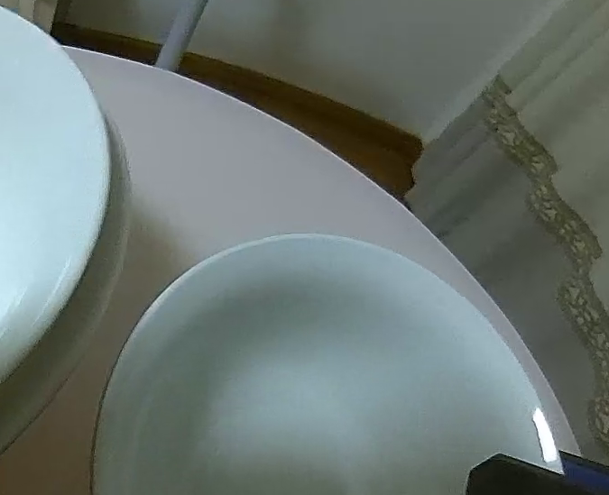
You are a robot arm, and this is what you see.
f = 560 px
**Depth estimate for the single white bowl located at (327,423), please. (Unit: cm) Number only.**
14.7

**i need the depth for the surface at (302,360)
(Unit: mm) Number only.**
144

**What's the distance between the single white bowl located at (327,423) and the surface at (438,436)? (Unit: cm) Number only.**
3.2

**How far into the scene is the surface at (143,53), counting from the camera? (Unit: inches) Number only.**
48.8

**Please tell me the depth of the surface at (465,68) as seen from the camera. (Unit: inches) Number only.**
54.1

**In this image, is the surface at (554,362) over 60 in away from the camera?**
No.

